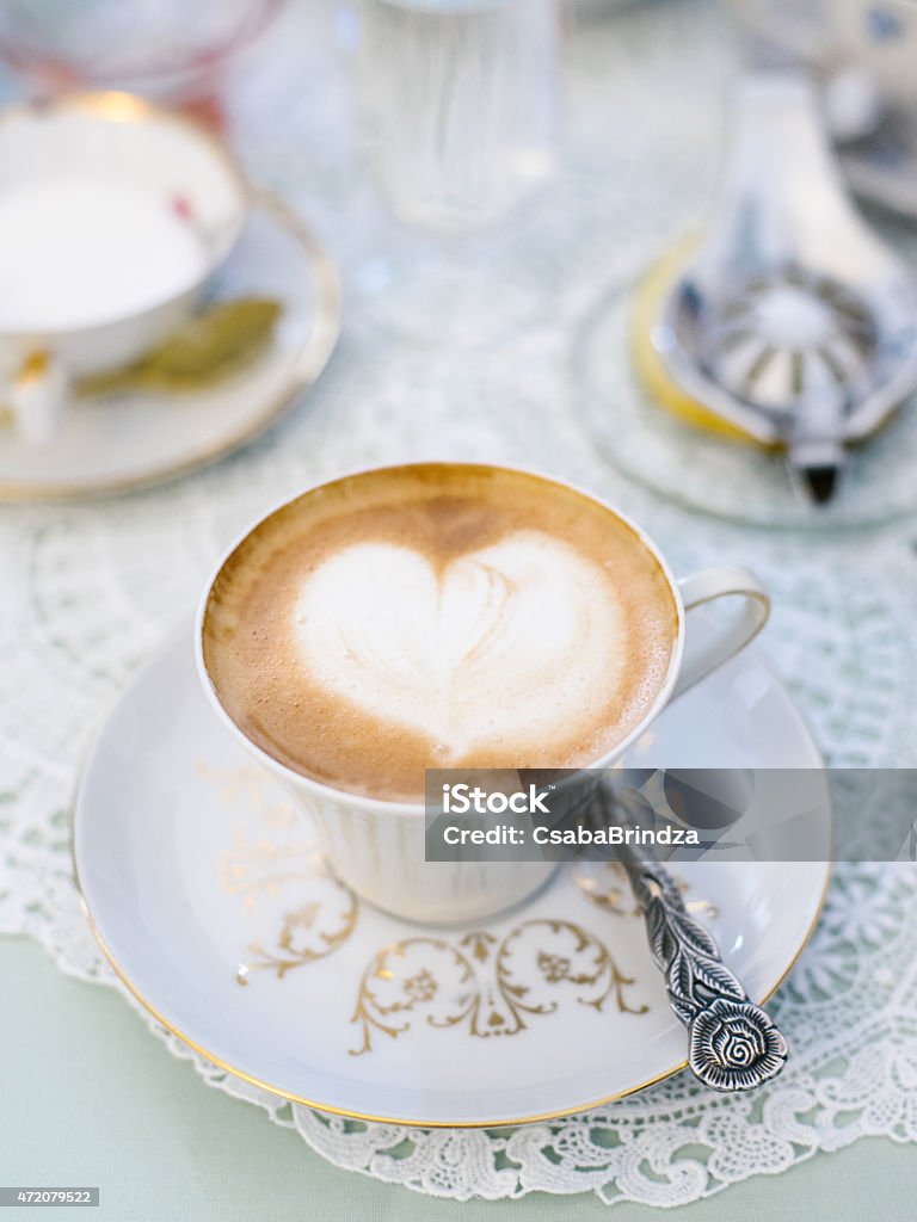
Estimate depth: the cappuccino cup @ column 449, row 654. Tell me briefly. Around 33.3 centimetres.
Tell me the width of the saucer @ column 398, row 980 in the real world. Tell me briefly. Looks like 13.6 centimetres.
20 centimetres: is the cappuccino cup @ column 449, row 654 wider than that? No.
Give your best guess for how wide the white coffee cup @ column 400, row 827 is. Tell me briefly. I'd say 8.6 centimetres.
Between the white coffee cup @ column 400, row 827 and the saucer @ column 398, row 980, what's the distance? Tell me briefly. Somewhere around 3.8 centimetres.
